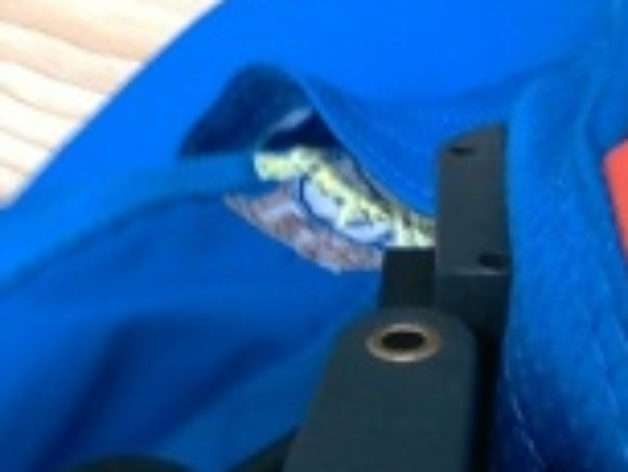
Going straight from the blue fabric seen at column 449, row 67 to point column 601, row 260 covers 10.6 centimetres.
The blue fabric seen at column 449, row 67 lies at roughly 17.8 centimetres from the camera.
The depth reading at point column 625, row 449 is 6.6 centimetres.
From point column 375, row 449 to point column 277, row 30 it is 15.0 centimetres.
